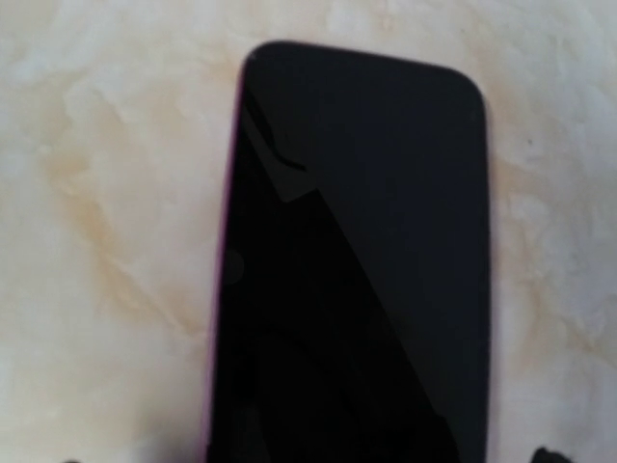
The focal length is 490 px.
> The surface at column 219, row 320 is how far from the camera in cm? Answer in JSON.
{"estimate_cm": 11.7}
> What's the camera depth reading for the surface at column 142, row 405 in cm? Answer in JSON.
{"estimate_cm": 11.4}
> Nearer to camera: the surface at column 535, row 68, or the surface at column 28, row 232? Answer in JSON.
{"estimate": "surface at column 28, row 232"}
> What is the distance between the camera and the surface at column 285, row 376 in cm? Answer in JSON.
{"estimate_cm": 11.5}
